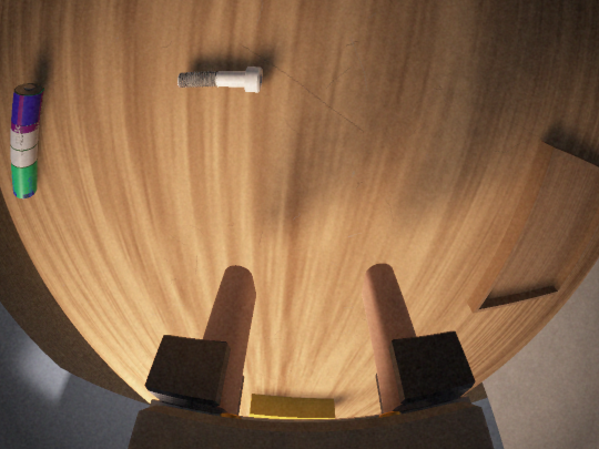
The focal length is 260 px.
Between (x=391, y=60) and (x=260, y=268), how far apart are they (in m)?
0.115

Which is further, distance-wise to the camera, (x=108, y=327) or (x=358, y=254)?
(x=108, y=327)

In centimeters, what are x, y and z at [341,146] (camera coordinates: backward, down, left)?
(-9.7, -3.1, -1.6)

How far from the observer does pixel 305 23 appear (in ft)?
0.230

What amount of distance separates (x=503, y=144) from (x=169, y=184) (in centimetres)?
15.9

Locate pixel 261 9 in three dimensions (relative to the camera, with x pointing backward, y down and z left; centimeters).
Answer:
(-6.7, -7.5, 1.4)

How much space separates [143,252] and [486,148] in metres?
0.187

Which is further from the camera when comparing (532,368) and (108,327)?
(532,368)

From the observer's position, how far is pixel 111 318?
17.2 centimetres

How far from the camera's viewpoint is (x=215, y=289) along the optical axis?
14.3 cm

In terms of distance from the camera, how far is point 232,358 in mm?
69

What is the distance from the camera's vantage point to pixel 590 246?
0.132 m

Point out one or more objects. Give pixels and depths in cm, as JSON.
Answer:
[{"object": "block", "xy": [291, 407], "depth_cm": 24.2}, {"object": "tray", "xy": [547, 230], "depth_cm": 11.6}, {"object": "battery", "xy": [30, 145], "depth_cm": 7.6}, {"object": "bolt", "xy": [224, 79], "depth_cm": 7.5}]

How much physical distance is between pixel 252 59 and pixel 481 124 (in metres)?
0.100

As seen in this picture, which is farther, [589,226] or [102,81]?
[589,226]

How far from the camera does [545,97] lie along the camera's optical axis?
2.92 inches

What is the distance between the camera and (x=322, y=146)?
0.097 m

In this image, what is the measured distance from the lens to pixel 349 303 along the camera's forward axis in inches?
5.89
